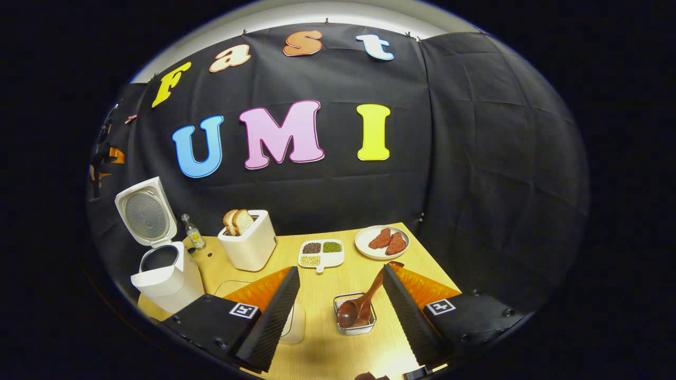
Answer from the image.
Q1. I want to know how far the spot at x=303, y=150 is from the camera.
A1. Depth: 0.701 m.

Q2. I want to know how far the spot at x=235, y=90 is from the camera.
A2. Depth: 0.518 m.

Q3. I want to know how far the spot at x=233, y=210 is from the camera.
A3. Depth: 0.477 m.

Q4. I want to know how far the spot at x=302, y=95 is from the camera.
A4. Depth: 0.613 m.

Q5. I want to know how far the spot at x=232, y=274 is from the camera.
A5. Depth: 0.439 m.

